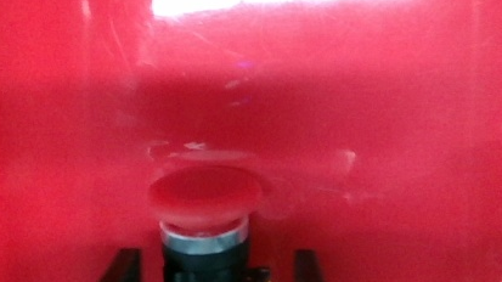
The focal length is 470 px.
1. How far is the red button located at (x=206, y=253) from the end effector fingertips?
roughly 0.9 in
